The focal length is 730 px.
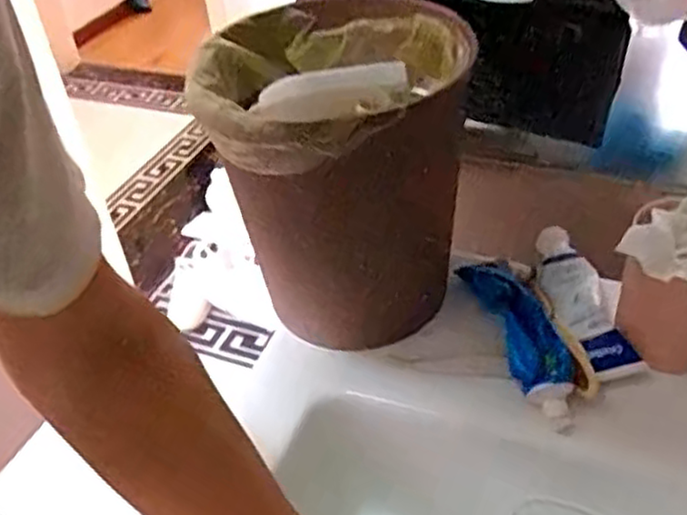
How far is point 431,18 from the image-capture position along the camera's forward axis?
1.728 feet

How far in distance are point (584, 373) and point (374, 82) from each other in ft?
0.901

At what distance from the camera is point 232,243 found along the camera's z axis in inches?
79.28

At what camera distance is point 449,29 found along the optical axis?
52.0 cm

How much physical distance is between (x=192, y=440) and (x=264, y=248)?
0.245 m

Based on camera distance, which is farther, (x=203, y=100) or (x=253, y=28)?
(x=253, y=28)

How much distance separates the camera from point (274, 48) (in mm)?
585

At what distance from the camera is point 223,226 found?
6.501ft

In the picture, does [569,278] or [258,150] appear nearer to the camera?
[258,150]

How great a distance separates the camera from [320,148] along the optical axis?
1.519 feet

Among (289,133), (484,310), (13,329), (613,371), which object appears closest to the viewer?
(13,329)

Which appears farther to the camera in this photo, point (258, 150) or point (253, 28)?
point (253, 28)

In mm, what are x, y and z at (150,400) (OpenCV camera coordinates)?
(-103, 76, 390)

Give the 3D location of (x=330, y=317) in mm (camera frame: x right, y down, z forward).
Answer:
(-11, 51, 627)

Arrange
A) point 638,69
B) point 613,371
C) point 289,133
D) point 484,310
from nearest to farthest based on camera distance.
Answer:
point 289,133 < point 613,371 < point 484,310 < point 638,69

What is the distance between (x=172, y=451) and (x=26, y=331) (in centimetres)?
10.0

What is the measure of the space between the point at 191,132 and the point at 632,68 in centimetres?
179.2

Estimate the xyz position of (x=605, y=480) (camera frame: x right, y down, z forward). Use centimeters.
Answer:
(19.3, 16.5, 54.3)

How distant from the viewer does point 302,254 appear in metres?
0.634

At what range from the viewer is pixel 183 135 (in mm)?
2329

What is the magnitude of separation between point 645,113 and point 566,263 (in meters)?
0.203

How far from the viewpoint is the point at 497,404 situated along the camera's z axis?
57.0 cm

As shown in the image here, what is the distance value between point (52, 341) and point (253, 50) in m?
0.311
